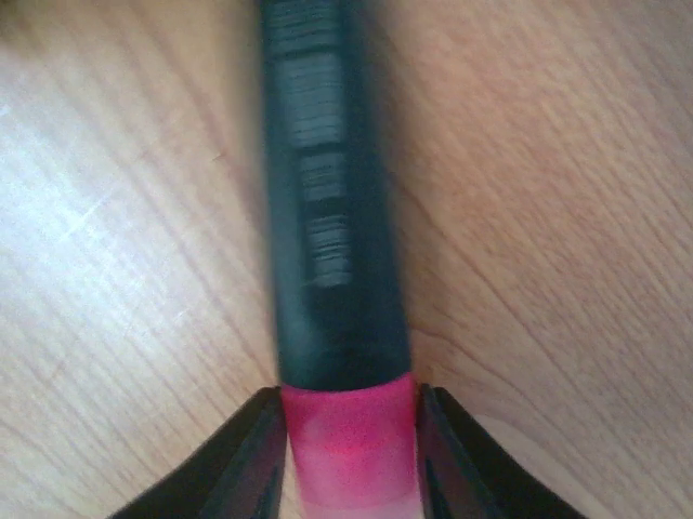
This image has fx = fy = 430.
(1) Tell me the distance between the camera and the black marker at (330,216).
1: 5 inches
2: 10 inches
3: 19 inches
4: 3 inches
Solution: 4
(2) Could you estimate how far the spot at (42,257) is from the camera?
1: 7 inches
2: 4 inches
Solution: 2
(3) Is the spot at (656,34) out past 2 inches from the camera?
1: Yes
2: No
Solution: 1
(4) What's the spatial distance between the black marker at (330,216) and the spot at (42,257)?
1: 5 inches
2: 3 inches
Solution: 2
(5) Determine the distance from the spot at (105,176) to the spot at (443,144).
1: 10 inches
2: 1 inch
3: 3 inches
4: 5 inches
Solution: 3
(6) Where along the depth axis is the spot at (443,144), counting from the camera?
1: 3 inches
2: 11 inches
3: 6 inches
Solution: 1
